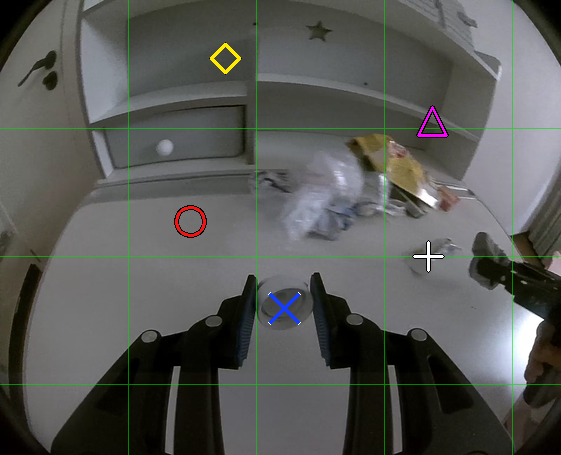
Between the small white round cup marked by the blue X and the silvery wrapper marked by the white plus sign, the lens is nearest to the small white round cup.
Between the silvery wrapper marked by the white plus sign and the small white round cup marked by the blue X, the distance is 0.19 m.
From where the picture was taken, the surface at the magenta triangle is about 0.28 m away.
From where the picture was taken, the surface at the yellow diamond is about 0.29 m away.
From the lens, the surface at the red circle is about 0.23 m away.
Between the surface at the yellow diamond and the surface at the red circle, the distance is 0.30 m.
